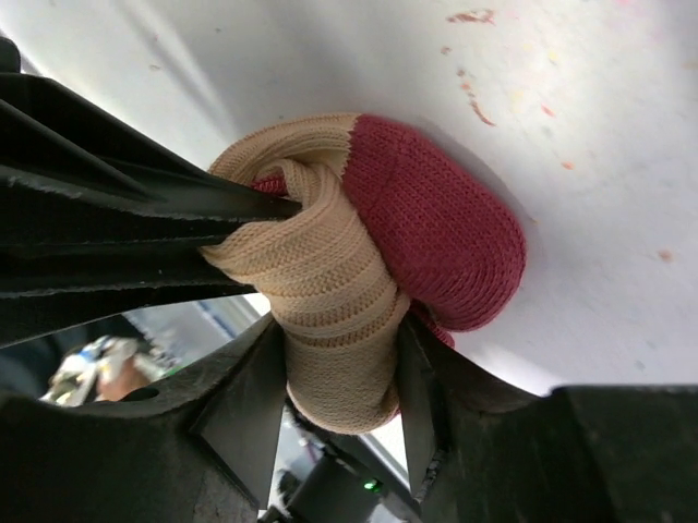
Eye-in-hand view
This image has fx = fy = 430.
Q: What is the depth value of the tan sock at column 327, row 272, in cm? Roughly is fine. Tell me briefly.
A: Around 11 centimetres.
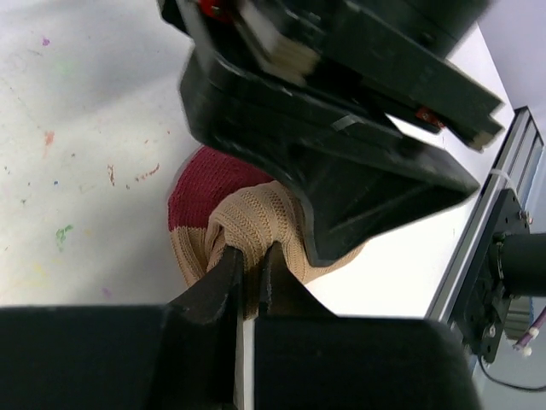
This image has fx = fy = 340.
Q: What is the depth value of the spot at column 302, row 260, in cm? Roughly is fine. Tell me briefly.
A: Around 15 centimetres.
